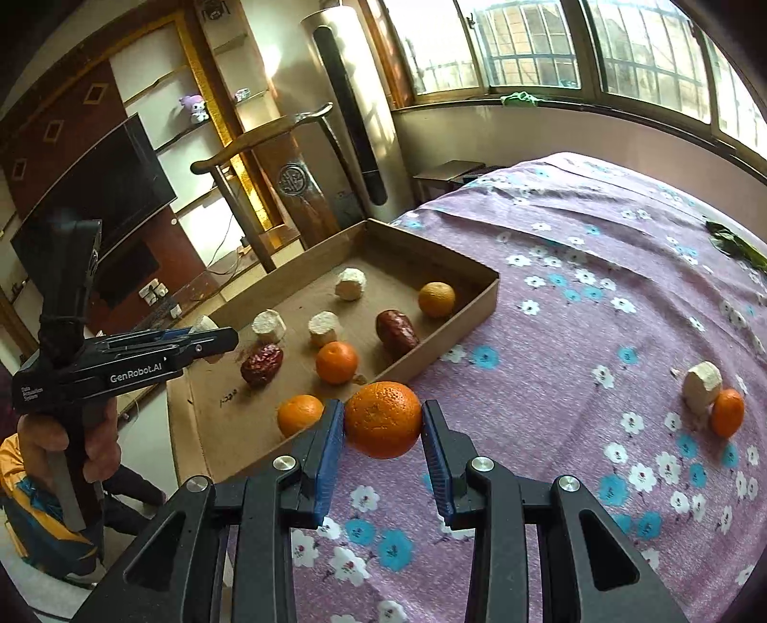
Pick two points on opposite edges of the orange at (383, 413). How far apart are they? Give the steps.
True size ≈ 3.2 cm
Opposite edges: (383, 381), (383, 458)
Size in the image = 458 − 381 = 77 px
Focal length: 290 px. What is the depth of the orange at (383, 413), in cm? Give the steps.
Depth = focal length × true size ÷ size in the image = 290 × 3.2 ÷ 77 = 12.1 cm
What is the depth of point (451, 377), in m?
0.221
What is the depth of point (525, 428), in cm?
17.4
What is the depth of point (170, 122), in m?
1.164
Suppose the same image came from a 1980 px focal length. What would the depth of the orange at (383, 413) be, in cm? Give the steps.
Depth = focal length × true size ÷ size in the image = 1980 × 3.2 ÷ 77 = 82.3 cm
